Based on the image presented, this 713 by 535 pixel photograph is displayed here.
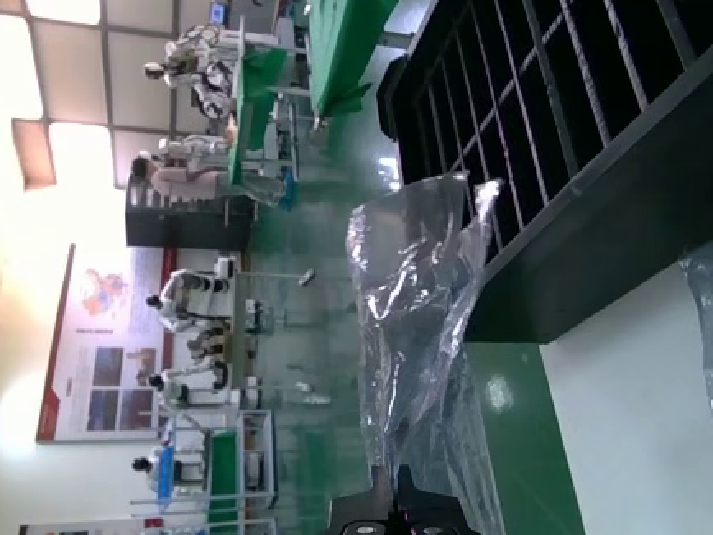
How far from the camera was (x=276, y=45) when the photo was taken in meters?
5.944

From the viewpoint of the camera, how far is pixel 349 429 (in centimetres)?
422.6

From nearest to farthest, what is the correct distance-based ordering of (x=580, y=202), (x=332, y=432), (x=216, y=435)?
(x=580, y=202) < (x=332, y=432) < (x=216, y=435)

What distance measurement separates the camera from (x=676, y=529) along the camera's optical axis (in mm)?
509

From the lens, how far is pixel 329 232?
499.9 cm

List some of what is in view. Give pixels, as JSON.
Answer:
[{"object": "bag", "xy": [421, 304]}]

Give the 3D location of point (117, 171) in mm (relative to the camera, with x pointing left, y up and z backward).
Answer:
(3321, 1340, -8968)

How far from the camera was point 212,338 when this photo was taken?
16.485ft

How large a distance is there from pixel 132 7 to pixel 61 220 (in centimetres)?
302.3

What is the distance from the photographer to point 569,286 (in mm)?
554

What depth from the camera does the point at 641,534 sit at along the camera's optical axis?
548mm

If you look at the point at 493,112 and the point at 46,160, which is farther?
the point at 46,160

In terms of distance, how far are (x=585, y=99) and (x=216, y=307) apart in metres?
4.675

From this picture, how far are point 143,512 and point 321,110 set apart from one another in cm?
630.5

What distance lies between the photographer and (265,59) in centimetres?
565.4

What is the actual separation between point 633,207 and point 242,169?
233.62 inches

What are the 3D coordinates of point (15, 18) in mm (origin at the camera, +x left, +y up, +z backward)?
(3812, 2786, -7140)

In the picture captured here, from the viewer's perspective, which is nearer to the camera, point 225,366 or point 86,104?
point 225,366
